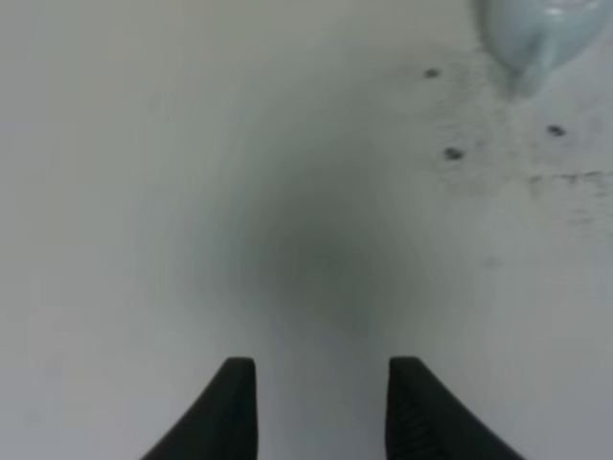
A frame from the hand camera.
Depth to point (x=369, y=375), please. In centimeters, please. Digits only.

34.6

Depth to point (x=355, y=233), please. In centimeters, please. Digits only.

37.3

Depth to point (x=567, y=280), please. In centimeters, please. Digits only.

36.1

Depth to point (x=579, y=172), please. In centimeters, please. Digits only.

38.2

